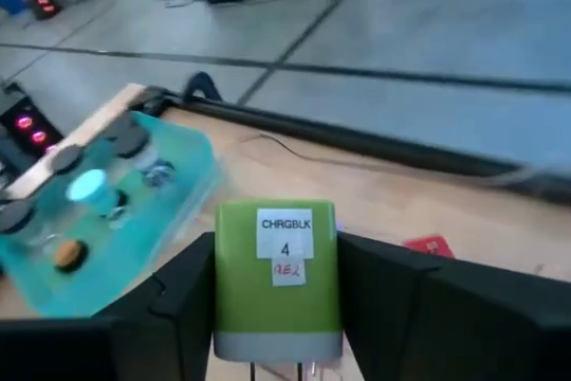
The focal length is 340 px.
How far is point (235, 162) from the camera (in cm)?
45.9
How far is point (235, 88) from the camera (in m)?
2.255
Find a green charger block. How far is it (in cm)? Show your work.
Pixel: (277, 294)
Endpoints: (216, 281), (337, 281)
Apparent size = 337 - 216 = 121 px
Real size ~ 3.1 cm
Distance from the camera = focal length * real size / apparent size = 340 * 3.1 / 121 = 8.7 cm
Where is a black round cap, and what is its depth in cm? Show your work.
Pixel: (66, 160)
Endpoints: (53, 172), (80, 146)
Apparent size = sqrt((80 - 53)**2 + (172 - 146)**2) = 37 px
Real size ~ 4.4 cm
Distance from the camera = focal length * real size / apparent size = 340 * 4.4 / 37 = 40.4 cm
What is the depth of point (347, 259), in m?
0.086
